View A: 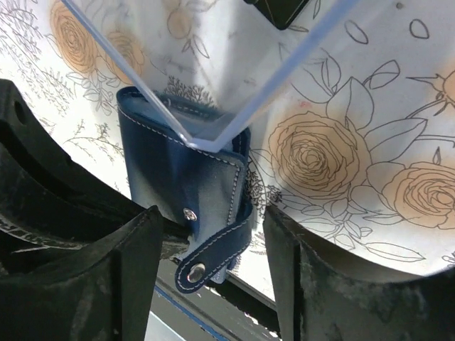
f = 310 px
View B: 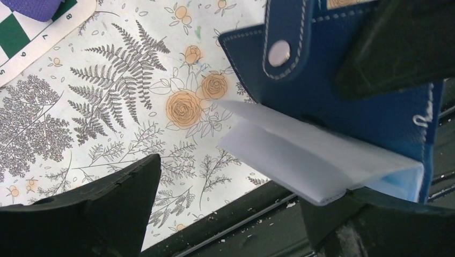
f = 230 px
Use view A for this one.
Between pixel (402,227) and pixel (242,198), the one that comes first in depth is pixel (402,227).
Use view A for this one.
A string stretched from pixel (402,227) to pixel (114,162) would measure 17.6cm.
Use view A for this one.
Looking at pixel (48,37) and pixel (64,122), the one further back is pixel (64,122).
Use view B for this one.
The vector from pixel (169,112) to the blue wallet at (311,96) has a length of 17.1cm.
